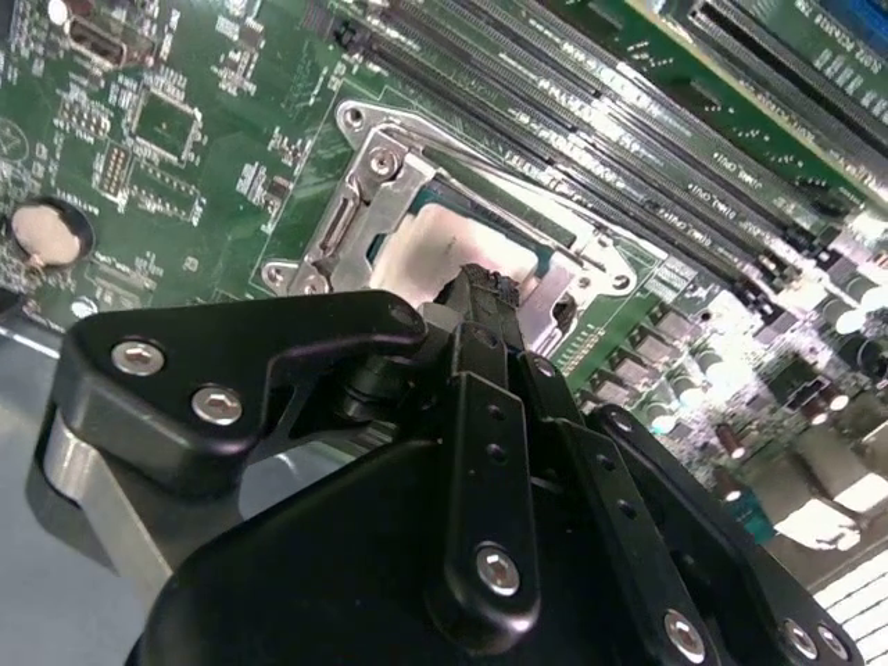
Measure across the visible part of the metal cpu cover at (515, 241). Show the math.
Physical size: about 9.3 cm
Opposite edges: (330, 200), (630, 267)
Size in the image = sqrt((630 - 330)^2 + (267 - 200)^2) = 307 px
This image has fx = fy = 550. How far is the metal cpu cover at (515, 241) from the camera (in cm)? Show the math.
Depth = focal length * physical size / size in the image = 550 * 9.3 / 307 = 16.7 cm
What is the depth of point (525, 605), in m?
0.060
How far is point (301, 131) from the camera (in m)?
0.154
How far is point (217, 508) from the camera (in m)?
0.069
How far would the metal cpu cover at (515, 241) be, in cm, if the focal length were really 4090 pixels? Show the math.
Depth = focal length * physical size / size in the image = 4090 * 9.3 / 307 = 123.9 cm
